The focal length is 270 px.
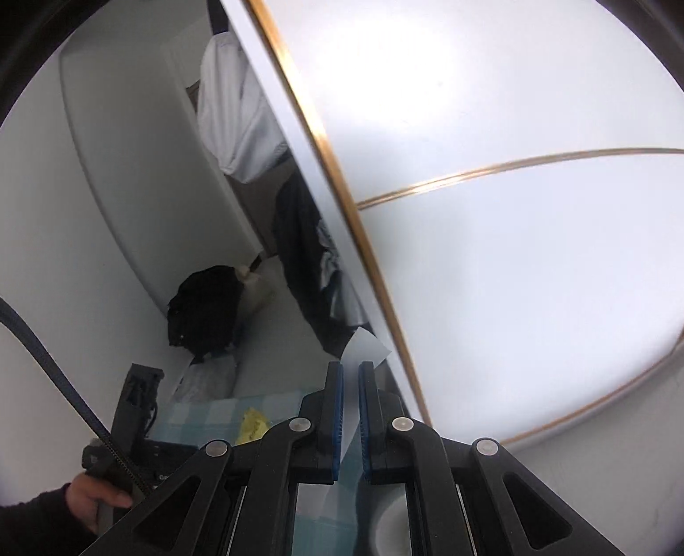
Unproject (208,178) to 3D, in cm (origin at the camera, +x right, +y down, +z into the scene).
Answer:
(-120.9, -91.4, 214.4)

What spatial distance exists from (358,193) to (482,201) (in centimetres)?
10.9

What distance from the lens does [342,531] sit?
0.294m

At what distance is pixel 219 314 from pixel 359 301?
1.171 metres

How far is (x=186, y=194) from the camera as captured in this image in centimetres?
181.0

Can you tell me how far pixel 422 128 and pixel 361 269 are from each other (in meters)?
0.137

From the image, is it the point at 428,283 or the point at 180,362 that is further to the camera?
the point at 180,362

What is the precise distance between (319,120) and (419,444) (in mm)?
217

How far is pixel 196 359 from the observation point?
1414 millimetres

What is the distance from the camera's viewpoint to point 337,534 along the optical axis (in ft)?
0.916

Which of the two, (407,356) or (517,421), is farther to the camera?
(517,421)

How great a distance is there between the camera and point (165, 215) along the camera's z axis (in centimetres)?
154.2

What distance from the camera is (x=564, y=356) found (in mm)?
295

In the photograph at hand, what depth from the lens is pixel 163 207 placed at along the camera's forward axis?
1543mm

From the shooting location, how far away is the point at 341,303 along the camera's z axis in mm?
403

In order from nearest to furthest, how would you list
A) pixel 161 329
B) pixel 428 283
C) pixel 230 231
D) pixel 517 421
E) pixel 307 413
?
pixel 307 413
pixel 428 283
pixel 517 421
pixel 161 329
pixel 230 231

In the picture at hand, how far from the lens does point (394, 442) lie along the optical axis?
69 millimetres

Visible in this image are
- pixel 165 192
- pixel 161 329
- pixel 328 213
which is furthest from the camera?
pixel 165 192

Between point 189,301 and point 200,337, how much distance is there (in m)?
0.201

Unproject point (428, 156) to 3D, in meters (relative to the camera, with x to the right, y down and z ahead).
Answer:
(0.069, -0.100, 0.198)

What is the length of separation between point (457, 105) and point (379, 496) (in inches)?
26.38

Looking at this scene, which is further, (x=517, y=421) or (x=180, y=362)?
(x=180, y=362)

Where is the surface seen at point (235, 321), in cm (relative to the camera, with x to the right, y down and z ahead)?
(-55.1, 21.7, 131.2)
